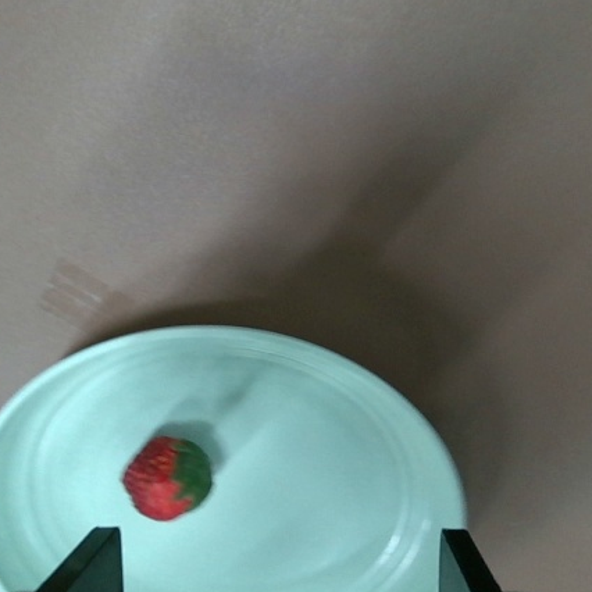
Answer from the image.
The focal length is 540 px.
Query: To open up space between the gripper and the strawberry seen at <166, 480>, which way should the gripper move sideways?
Result: Right.
Query: Compared to the strawberry seen at <166, 480>, is the plate seen at <305, 563> more to the left or to the right in this photo?
Result: Right.
Query: Is 0.1 meters forward too short, in the sense that the gripper's fingertips would stop short of the plate seen at <305, 563>? (yes/no)
Result: No.
Query: For the gripper to reach the plate seen at <305, 563>, is the correct image-space direction down or up?
Result: Down.
